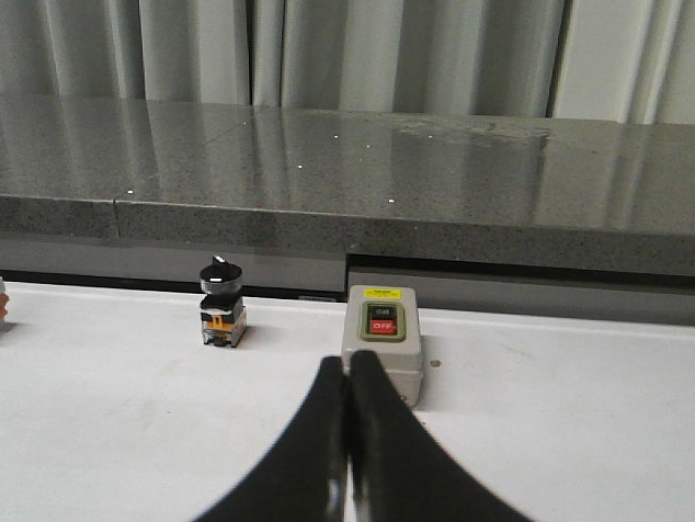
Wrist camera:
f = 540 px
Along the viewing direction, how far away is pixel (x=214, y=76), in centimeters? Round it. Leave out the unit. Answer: 109
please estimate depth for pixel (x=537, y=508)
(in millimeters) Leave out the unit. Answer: 323
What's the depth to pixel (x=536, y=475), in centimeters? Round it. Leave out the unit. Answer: 35
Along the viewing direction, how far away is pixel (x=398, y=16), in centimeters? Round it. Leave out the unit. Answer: 102
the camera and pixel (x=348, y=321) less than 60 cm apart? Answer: yes
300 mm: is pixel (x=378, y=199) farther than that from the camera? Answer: yes
